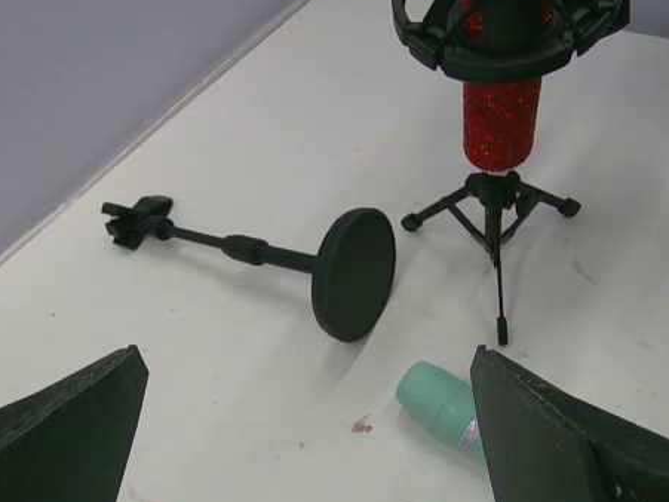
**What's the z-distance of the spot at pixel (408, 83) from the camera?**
The spot at pixel (408, 83) lies at roughly 718 mm from the camera.

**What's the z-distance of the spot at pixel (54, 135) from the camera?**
The spot at pixel (54, 135) lies at roughly 687 mm from the camera.

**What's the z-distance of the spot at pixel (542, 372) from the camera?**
The spot at pixel (542, 372) lies at roughly 448 mm from the camera.

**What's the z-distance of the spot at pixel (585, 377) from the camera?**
The spot at pixel (585, 377) lies at roughly 438 mm from the camera.

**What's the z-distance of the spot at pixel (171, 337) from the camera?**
The spot at pixel (171, 337) lies at roughly 544 mm from the camera.

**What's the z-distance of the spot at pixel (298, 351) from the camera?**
The spot at pixel (298, 351) lies at roughly 507 mm from the camera.

